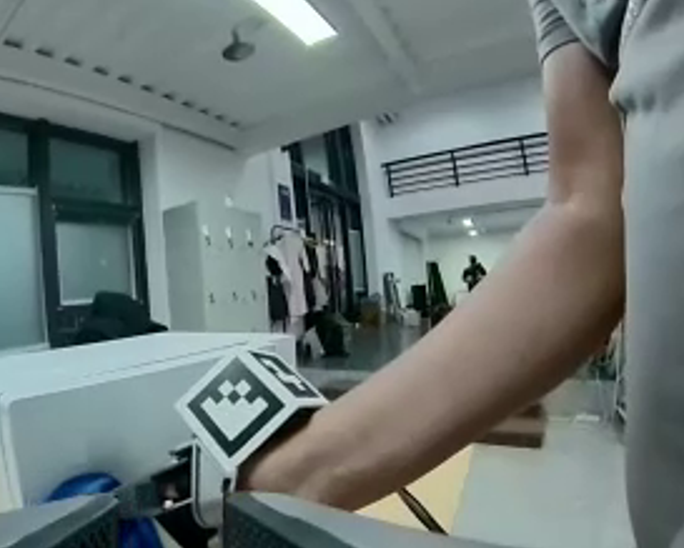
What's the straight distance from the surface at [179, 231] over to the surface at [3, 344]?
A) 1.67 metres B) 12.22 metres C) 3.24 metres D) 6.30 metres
A
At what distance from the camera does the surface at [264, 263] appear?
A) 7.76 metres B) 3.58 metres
B
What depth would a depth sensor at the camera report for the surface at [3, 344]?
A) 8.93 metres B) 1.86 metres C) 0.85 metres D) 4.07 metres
B
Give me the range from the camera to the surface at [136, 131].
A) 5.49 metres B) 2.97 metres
B
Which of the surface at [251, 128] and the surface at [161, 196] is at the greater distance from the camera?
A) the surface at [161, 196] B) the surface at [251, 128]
B
